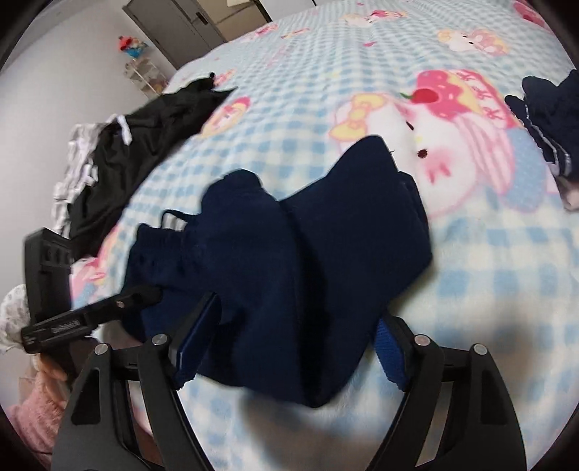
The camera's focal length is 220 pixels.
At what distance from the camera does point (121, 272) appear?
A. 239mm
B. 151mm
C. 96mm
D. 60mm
A

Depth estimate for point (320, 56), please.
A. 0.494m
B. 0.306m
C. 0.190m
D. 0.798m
B

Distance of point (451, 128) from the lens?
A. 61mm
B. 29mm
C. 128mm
C

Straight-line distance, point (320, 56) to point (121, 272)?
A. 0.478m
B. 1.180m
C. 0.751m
A

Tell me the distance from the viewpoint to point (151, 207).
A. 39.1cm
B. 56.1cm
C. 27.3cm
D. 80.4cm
C

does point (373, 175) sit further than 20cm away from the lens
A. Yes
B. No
B

